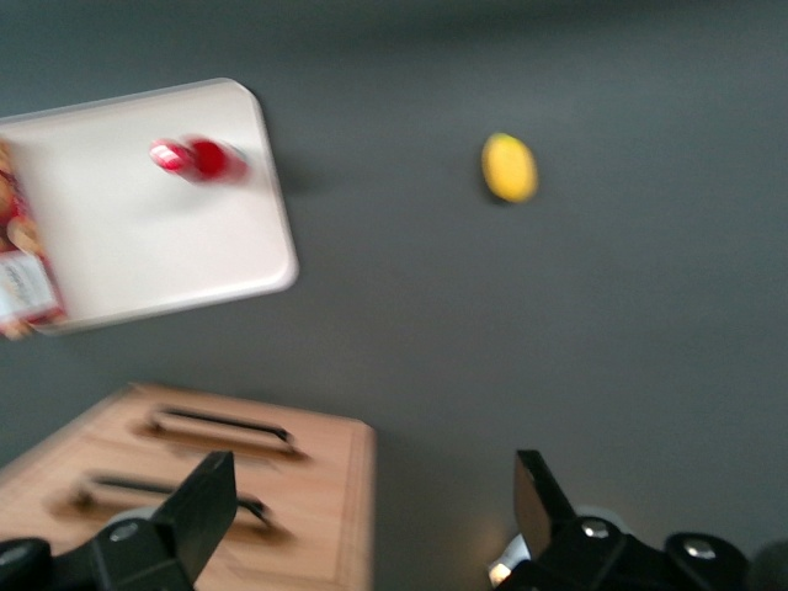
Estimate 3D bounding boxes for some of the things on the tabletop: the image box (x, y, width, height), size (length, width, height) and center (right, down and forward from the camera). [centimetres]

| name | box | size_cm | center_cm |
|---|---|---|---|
| yellow lemon | [481, 133, 57, 69] | [8.8, 6.3, 4.5] | [14.3, -16.1, 60.2] |

